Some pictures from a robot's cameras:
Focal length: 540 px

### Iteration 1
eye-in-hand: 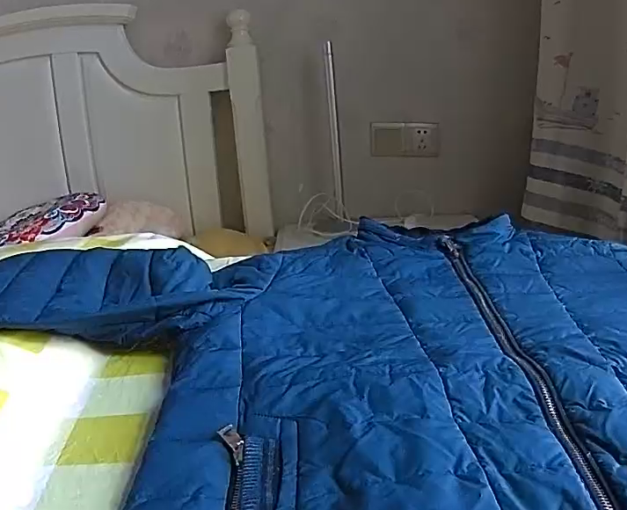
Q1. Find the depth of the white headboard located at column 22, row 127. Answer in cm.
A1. 124

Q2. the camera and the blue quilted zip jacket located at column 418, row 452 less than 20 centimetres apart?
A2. No.

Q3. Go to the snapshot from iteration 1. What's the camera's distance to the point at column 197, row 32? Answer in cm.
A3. 123


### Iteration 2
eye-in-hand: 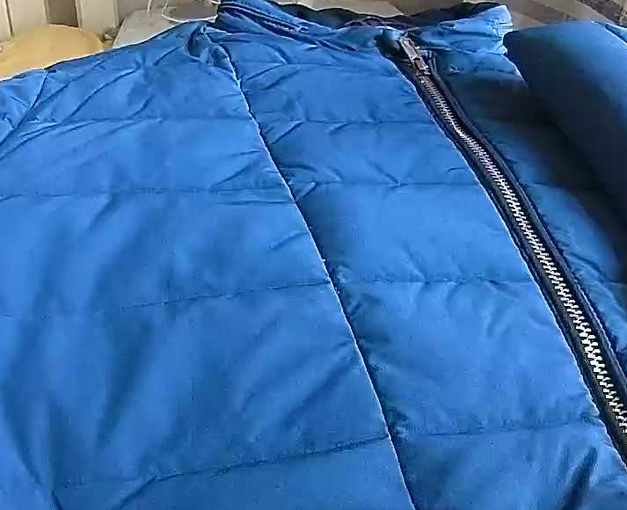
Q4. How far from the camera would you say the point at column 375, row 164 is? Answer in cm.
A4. 20

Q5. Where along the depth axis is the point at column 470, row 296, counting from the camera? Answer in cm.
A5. 15

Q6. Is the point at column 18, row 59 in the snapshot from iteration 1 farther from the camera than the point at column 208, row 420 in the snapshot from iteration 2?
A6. Yes.


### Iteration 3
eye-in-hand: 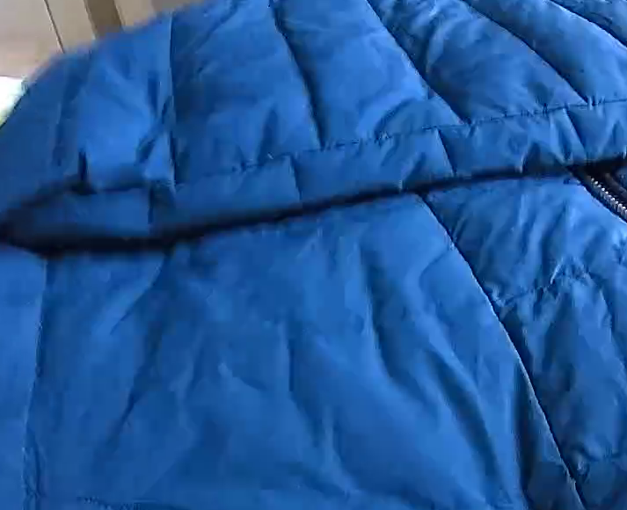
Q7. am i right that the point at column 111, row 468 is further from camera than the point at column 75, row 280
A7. No.


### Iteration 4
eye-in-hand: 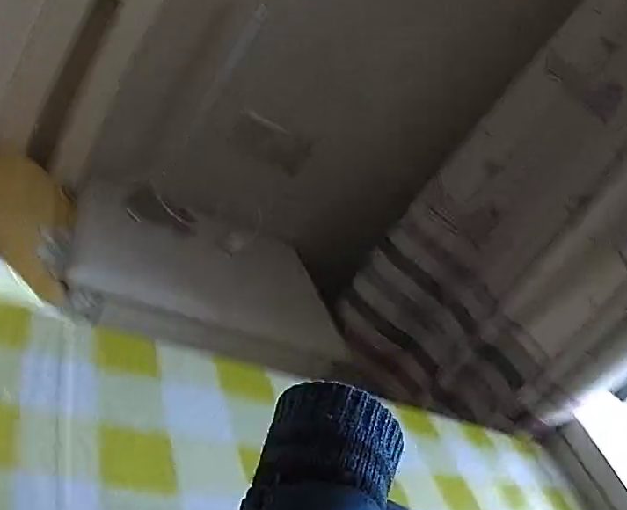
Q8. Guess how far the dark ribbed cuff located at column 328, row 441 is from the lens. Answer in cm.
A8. 10


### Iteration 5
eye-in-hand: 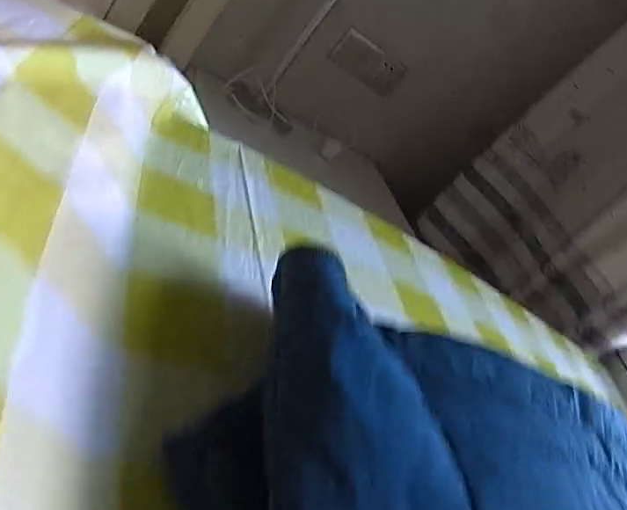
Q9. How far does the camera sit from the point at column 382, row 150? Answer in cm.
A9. 130

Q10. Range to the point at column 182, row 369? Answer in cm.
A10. 24

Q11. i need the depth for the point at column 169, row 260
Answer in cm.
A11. 29

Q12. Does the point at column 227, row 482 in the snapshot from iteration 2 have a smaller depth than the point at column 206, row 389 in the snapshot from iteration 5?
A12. Yes.

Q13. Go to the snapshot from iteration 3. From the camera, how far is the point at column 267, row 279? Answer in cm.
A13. 16

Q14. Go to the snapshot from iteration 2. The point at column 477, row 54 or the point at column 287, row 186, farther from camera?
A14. point at column 477, row 54

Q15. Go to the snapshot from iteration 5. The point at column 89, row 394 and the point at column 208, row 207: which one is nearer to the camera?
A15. point at column 89, row 394

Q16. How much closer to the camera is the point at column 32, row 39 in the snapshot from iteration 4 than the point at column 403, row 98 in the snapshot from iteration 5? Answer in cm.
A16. 38

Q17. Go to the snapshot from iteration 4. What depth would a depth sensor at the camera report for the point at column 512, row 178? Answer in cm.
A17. 99

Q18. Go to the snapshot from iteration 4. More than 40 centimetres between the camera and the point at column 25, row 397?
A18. No.

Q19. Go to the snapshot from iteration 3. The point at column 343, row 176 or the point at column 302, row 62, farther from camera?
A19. point at column 302, row 62

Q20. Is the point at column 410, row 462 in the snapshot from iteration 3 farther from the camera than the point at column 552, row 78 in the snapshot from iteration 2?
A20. No.

